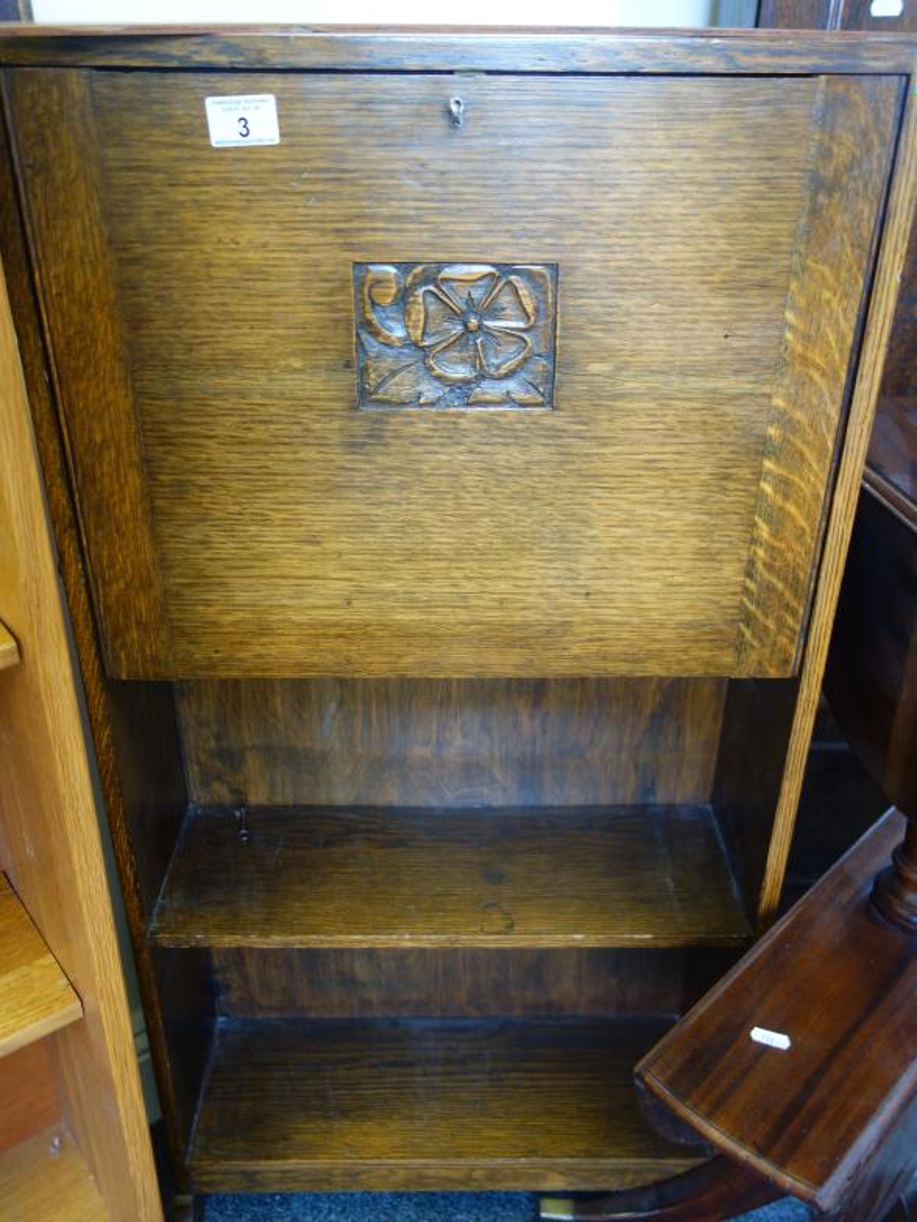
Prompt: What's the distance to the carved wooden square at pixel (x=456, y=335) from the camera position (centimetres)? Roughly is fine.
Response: 139 cm

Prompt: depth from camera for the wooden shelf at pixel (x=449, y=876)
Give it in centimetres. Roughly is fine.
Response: 181 cm

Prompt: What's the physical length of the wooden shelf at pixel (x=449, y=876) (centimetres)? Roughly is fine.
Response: 61 cm

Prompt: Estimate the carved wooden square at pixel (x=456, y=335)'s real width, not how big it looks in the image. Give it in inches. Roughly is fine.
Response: 7 in

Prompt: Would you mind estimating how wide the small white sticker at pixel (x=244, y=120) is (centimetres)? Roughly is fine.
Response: 5 cm

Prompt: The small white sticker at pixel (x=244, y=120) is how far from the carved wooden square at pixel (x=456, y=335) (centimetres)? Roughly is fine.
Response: 24 cm

